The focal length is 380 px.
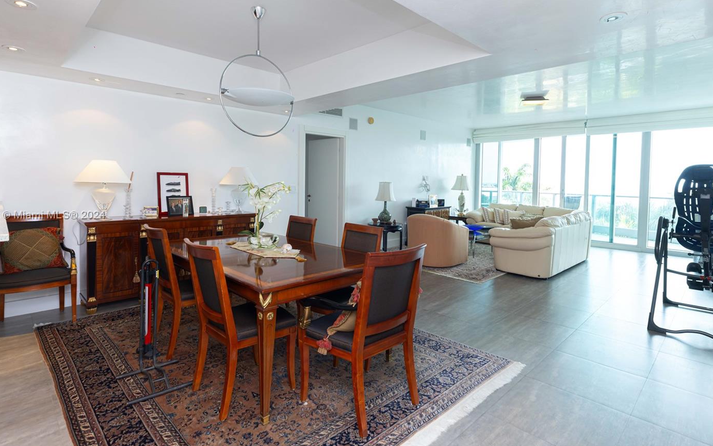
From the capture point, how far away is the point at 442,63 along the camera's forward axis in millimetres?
3348

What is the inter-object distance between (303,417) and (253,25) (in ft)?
10.6

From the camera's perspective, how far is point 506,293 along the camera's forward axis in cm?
457

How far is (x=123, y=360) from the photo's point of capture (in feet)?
9.08

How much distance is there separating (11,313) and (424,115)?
7.07m

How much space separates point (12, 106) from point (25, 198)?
86cm

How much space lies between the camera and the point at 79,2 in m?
2.23

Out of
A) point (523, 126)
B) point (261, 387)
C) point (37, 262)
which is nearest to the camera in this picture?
point (261, 387)

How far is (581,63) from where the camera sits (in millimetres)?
4350

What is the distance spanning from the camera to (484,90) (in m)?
5.72

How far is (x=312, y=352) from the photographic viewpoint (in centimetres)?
294

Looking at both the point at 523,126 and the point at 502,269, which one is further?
the point at 523,126

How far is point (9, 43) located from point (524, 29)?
12.3 feet

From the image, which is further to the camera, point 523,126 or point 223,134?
point 523,126

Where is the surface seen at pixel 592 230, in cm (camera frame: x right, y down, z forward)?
(493, 15, 805)

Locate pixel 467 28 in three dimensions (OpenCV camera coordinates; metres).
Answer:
(0.76, -1.33, 2.59)

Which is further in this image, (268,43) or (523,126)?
(523,126)

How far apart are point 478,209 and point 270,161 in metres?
5.29

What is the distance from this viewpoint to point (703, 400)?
238cm

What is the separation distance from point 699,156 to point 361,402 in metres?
8.26

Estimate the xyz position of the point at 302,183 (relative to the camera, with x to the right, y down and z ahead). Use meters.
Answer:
(-0.85, -0.62, 5.99)

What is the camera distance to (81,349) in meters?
2.93

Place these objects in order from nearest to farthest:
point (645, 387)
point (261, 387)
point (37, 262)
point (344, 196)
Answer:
point (261, 387) → point (645, 387) → point (37, 262) → point (344, 196)
